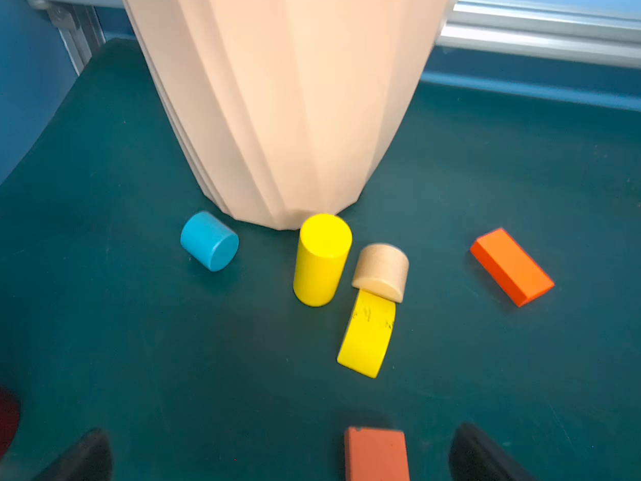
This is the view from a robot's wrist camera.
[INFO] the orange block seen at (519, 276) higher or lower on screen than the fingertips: higher
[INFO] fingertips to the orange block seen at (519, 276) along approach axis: 5.2 inches
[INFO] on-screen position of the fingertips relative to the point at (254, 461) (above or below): above
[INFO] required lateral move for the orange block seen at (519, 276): right
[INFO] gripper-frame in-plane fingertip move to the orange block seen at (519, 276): 6.3 inches to the right and 1.5 inches down
